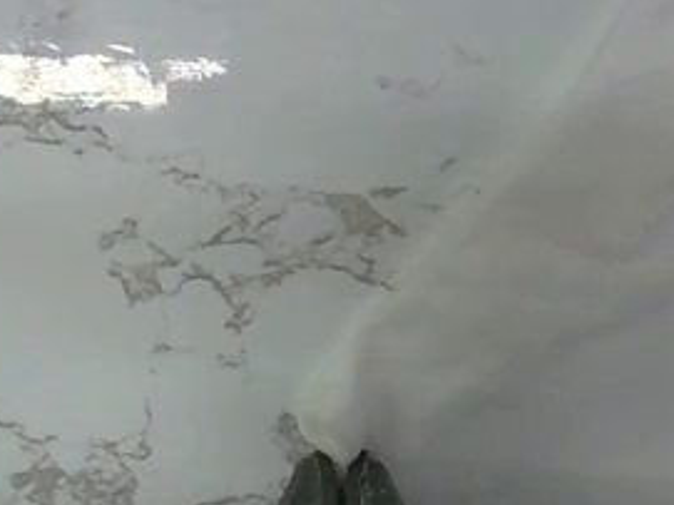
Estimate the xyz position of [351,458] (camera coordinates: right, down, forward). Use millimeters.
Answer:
(2, 32, 148)

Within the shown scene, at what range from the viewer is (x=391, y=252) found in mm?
138

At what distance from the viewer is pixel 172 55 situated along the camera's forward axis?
130 millimetres

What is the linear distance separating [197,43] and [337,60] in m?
0.018

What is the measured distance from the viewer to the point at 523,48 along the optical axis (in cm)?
12.9

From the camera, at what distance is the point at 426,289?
0.458 ft

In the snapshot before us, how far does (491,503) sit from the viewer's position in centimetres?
15.0

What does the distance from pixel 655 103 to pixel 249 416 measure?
7.3 cm

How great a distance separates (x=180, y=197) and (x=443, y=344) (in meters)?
0.043

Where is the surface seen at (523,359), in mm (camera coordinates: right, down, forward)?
(28, 16, 143)

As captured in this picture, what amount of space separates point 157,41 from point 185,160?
0.052ft

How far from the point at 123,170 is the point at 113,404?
0.036 meters

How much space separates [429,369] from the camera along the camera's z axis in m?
0.143

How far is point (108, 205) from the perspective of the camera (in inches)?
5.35

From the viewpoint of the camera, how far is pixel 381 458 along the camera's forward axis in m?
0.148

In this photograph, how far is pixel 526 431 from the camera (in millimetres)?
146

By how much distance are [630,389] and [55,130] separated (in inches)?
3.55

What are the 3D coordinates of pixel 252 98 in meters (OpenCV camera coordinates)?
(-0.011, -0.020, 0.131)
